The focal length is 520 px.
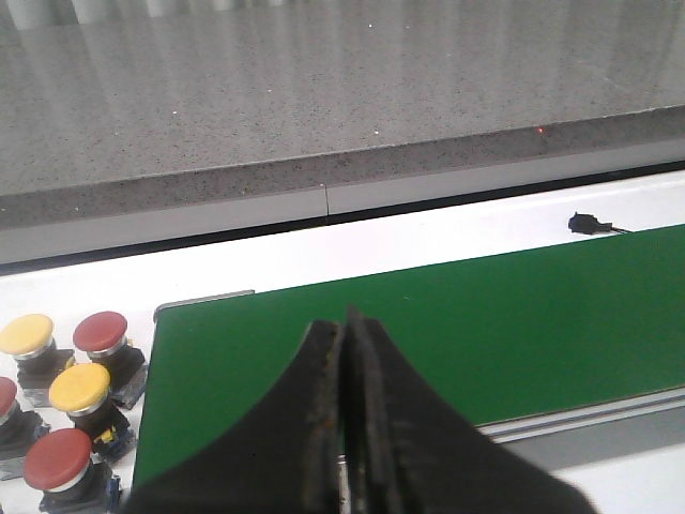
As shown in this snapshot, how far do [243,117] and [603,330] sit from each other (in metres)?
0.446

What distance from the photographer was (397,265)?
21.52 inches

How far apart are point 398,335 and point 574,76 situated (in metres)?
0.466

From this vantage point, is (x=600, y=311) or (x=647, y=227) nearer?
(x=600, y=311)

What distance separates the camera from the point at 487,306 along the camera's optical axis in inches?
15.65

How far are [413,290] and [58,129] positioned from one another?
1.563 feet

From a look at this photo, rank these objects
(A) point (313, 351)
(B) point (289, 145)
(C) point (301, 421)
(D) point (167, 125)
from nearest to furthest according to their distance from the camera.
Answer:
1. (C) point (301, 421)
2. (A) point (313, 351)
3. (B) point (289, 145)
4. (D) point (167, 125)

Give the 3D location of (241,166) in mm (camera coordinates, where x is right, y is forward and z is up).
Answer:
(-105, 539, 68)

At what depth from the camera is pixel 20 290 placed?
1.798 ft

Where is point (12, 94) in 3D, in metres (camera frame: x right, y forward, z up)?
(-0.455, 0.727, 0.190)

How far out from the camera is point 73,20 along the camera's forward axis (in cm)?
101.1

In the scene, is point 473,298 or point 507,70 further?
point 507,70

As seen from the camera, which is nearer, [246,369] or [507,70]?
[246,369]

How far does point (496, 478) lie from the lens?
0.061 meters

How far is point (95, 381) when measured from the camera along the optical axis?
356 millimetres

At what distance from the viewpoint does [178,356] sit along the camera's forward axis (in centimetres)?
37.8

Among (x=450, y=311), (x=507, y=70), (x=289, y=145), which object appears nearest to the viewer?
(x=450, y=311)

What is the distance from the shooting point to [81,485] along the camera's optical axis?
0.321 m

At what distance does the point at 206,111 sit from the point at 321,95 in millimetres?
144

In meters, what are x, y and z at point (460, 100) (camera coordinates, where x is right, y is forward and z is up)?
(0.141, 0.633, 0.160)

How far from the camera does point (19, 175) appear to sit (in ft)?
1.784

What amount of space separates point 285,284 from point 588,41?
22.60 inches

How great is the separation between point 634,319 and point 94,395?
0.375 metres
